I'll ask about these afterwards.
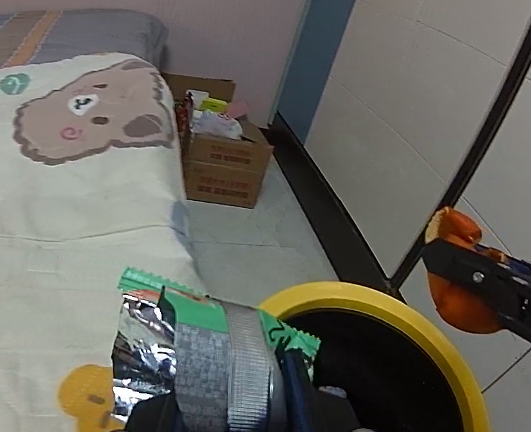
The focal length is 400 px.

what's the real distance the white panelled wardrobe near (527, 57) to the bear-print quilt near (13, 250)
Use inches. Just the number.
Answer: 36.0
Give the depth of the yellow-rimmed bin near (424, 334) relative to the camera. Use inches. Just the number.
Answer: 15.5
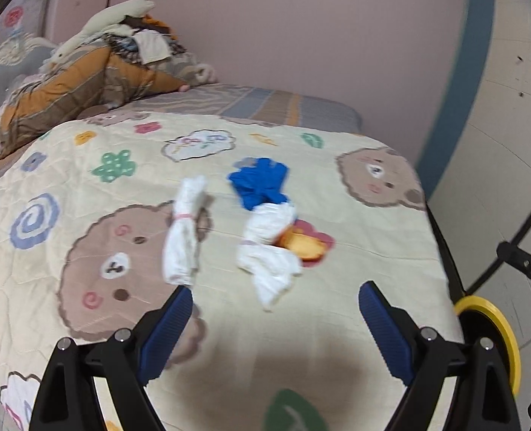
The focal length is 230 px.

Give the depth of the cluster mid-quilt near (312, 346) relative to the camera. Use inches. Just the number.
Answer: 7.2
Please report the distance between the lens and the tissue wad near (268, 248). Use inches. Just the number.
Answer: 9.8
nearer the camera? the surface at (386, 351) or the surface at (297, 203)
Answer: surface at (386, 351)
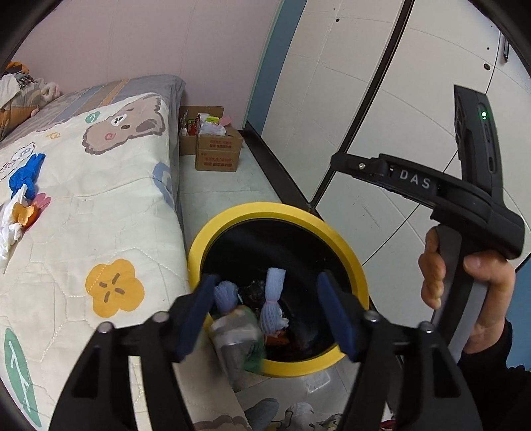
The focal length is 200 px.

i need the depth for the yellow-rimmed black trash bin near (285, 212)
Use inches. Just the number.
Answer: 14.1
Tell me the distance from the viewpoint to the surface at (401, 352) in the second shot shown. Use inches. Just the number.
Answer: 2.3
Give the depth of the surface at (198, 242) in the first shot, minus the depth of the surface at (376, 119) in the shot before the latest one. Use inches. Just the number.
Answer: -8.0
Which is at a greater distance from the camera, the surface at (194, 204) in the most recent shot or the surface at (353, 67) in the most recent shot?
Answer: surface at (194, 204) in the most recent shot
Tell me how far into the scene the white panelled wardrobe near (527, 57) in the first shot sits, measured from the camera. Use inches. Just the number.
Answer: 25.4
